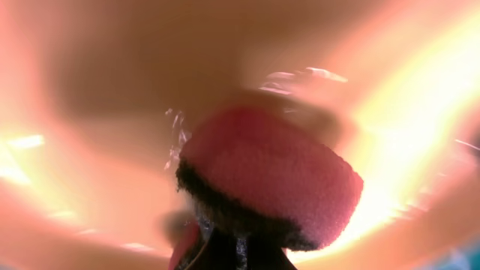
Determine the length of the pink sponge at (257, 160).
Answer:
roughly 5.6 centimetres
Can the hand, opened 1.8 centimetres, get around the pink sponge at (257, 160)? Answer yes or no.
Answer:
no
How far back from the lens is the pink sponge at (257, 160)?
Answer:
roughly 6.7 centimetres
